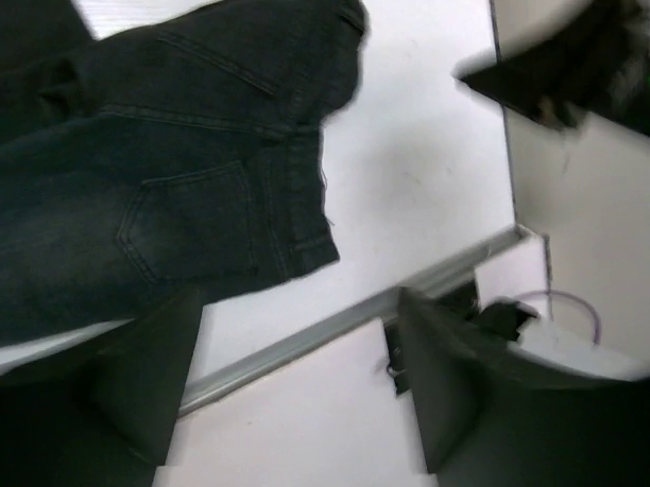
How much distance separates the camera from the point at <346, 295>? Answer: Roughly 54.1 centimeters from the viewpoint.
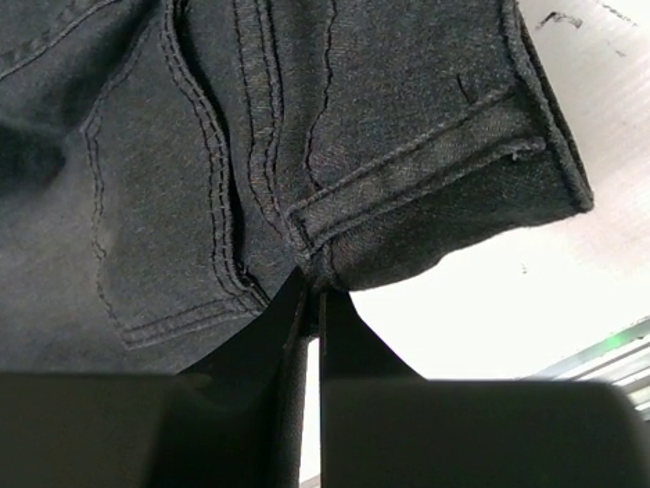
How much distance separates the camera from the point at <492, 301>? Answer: Roughly 24.9 centimeters from the viewpoint.
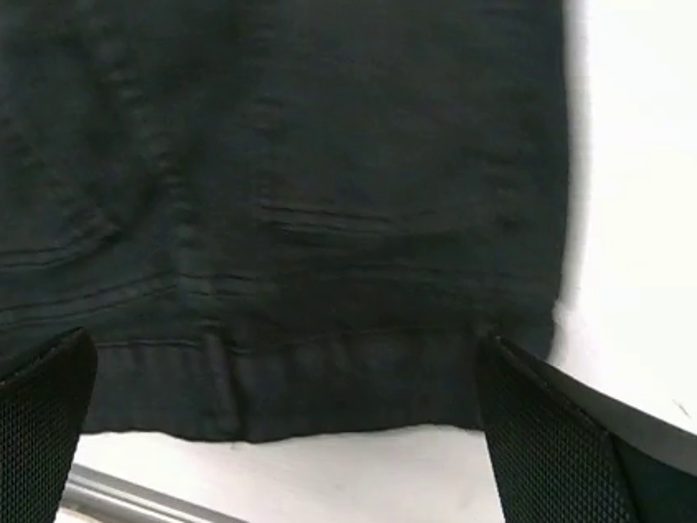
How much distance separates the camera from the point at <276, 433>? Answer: Roughly 33.2 centimeters from the viewpoint.
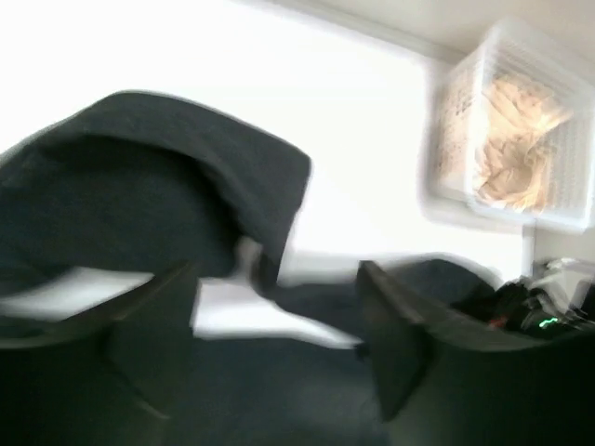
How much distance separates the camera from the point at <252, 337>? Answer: Roughly 44.6 centimeters from the viewpoint.
